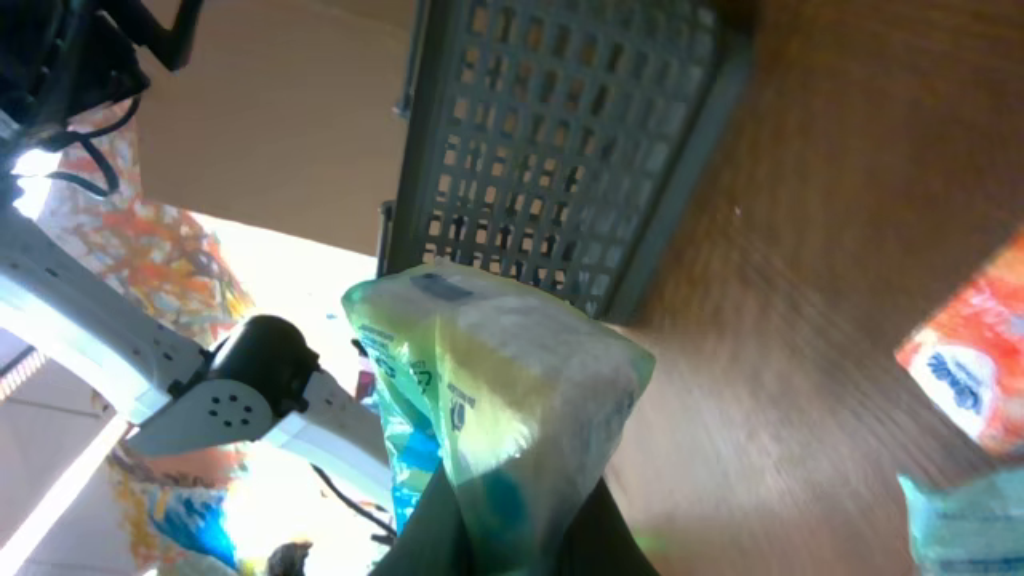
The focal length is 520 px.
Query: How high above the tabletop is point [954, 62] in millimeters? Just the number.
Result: 0
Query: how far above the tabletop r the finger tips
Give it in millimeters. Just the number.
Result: 214
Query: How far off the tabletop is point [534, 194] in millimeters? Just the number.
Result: 153
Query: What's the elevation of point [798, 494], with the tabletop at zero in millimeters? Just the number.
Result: 0
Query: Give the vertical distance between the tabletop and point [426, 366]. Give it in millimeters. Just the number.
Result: 233
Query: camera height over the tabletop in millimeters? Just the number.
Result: 237
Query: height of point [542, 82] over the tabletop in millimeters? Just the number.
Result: 177
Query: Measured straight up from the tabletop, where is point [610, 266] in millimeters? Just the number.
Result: 52
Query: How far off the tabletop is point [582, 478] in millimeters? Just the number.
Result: 210
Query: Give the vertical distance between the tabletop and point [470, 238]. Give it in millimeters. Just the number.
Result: 200
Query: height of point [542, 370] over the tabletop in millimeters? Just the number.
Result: 217
